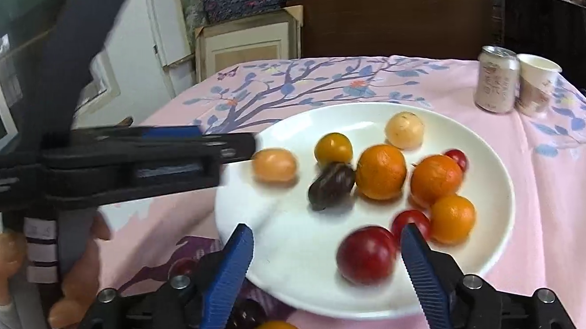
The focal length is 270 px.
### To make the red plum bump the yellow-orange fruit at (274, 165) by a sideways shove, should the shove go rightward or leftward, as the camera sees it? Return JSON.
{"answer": "leftward"}

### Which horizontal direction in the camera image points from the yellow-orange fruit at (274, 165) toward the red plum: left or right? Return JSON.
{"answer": "right"}

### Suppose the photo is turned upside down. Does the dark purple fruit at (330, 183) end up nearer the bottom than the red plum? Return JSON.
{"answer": "yes"}

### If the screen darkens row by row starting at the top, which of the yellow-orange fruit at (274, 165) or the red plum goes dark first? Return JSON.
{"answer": "the yellow-orange fruit"}

